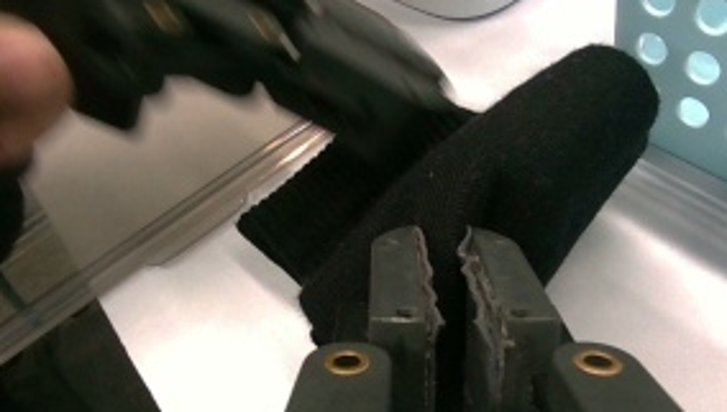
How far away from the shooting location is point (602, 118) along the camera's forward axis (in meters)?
0.11

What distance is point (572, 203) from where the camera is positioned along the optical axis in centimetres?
10.4

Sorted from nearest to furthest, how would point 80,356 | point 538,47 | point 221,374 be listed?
1. point 221,374
2. point 538,47
3. point 80,356

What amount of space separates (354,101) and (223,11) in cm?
3.5

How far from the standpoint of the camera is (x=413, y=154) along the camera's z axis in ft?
0.47

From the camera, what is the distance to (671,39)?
14.3 cm

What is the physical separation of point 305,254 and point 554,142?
8.9 centimetres

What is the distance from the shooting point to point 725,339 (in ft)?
0.43

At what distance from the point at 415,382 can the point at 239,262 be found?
128 mm

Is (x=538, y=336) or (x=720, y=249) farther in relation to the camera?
(x=720, y=249)

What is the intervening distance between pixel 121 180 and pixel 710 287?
21.5cm

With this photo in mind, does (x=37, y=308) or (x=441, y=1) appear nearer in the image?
(x=37, y=308)

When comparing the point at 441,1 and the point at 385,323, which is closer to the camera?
the point at 385,323

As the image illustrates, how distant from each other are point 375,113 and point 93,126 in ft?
0.61

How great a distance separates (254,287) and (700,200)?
14.0cm

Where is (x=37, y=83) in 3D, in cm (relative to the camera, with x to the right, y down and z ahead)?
(-6.6, -2.5, 11.8)

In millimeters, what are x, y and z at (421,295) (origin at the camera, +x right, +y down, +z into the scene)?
(8, 13, 78)

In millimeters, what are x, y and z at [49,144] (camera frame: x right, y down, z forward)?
(-145, -28, 267)

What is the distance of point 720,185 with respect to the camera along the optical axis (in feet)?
0.52

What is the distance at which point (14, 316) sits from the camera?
0.654ft

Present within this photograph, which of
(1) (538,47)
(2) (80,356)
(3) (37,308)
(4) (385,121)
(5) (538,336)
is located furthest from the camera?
(2) (80,356)

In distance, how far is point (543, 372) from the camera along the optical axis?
2.79 inches

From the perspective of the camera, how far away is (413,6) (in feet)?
0.85
